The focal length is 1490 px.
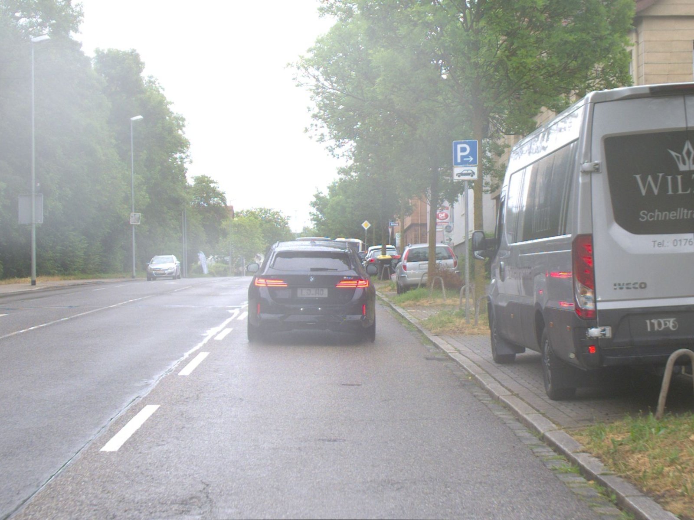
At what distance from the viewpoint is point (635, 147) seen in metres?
11.8

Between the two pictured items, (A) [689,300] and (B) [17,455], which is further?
(A) [689,300]

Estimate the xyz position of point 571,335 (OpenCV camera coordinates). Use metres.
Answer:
(1.80, 0.60, 11.95)

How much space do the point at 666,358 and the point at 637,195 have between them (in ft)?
4.28

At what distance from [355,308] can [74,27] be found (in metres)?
51.5

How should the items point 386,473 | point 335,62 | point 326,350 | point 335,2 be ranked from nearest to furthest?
point 386,473 → point 326,350 → point 335,62 → point 335,2

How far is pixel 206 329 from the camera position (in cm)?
2488

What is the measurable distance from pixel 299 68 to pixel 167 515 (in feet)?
91.7

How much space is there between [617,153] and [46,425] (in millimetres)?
5068

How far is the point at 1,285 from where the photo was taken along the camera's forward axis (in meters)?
58.9

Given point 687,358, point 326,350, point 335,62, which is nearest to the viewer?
point 687,358

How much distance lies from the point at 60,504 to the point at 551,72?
20147 mm

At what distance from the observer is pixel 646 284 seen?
38.8ft

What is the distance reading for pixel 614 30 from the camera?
25.1 meters

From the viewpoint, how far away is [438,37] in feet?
81.4

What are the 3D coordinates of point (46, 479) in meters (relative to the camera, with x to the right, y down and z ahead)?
(-1.90, 1.38, 9.37)

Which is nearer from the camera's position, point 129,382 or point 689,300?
point 689,300

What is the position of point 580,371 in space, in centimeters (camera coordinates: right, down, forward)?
(209, 99, 1332)

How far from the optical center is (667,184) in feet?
39.0

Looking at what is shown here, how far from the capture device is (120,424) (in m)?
12.0

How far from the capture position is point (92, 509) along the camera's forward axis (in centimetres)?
844

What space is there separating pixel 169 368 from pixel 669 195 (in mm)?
7448
